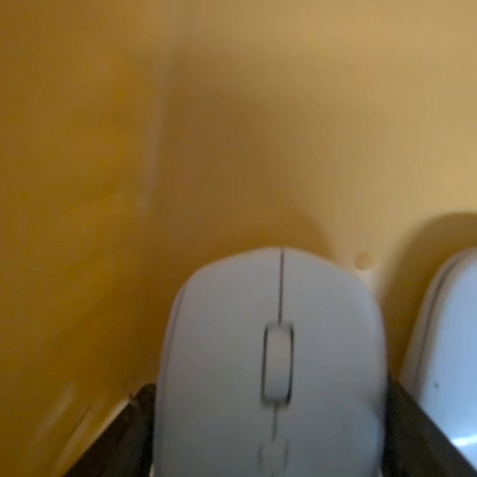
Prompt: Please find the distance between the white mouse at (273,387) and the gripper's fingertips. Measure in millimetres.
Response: 23

